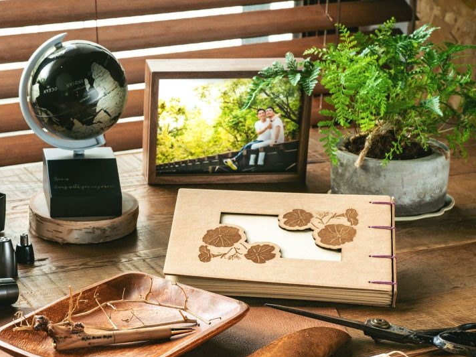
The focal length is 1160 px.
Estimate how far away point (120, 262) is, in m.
1.107
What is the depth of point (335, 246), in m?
1.038
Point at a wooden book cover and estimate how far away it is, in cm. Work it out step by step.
Pixel: (285, 246)
Edges: (170, 236), (392, 252)
Apparent size = √((392 - 170)² + (252 - 236)²) = 223 px
Physical size ≈ 20.1 cm
Distance = focal length · physical size / apparent size = 1160 · 20.1 / 223 = 104.6 cm
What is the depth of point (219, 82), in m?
1.261
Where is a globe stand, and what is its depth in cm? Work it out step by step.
Pixel: (74, 169)
Edges: (41, 46), (95, 241)
Apparent size = √((95 - 41)² + (241 - 46)²) = 202 px
Physical size ≈ 20.1 cm
Distance = focal length · physical size / apparent size = 1160 · 20.1 / 202 = 115.4 cm
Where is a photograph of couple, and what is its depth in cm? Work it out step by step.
Pixel: (225, 127)
Edges: (157, 126), (298, 129)
Apparent size = √((298 - 157)² + (129 - 126)²) = 141 px
Physical size ≈ 15.5 cm
Distance = focal length · physical size / apparent size = 1160 · 15.5 / 141 = 127.5 cm
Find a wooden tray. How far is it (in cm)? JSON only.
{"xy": [122, 355], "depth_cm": 91.7}
